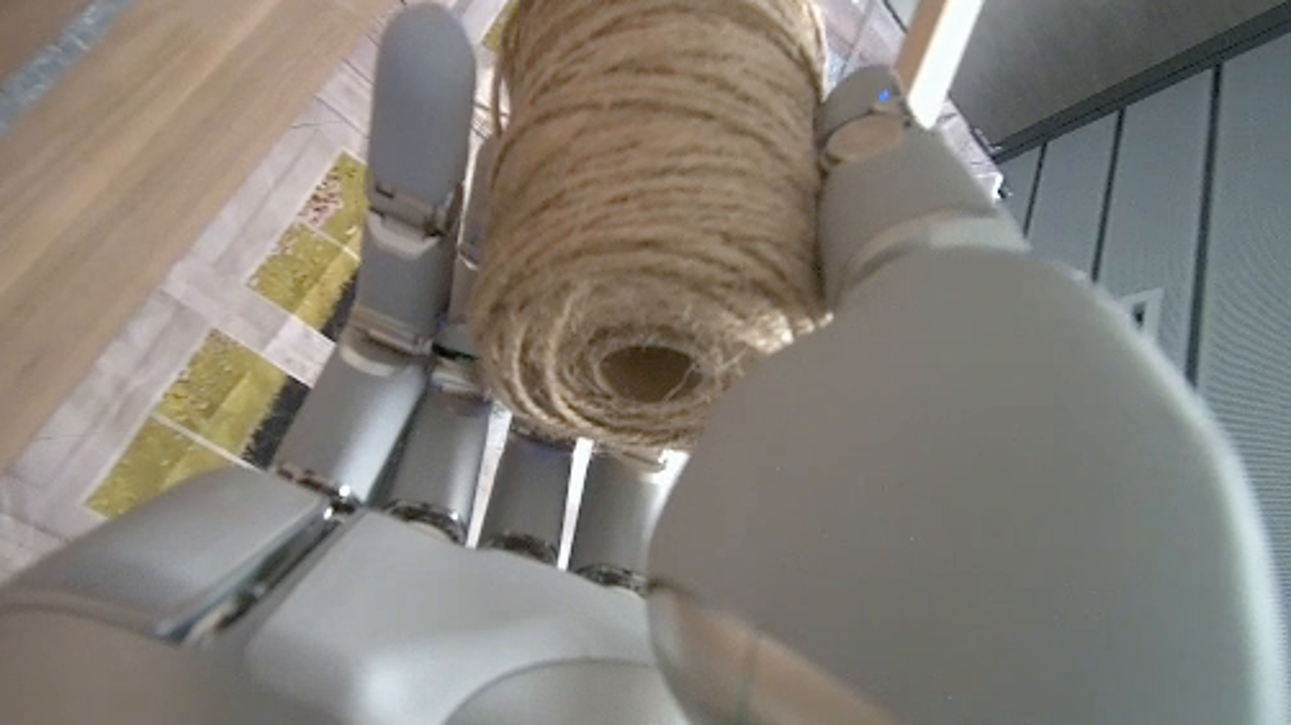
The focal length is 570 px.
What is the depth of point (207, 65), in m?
0.333
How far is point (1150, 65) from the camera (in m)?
1.636
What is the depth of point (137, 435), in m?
0.443
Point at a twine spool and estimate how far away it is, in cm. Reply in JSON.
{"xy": [649, 268], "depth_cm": 7.9}
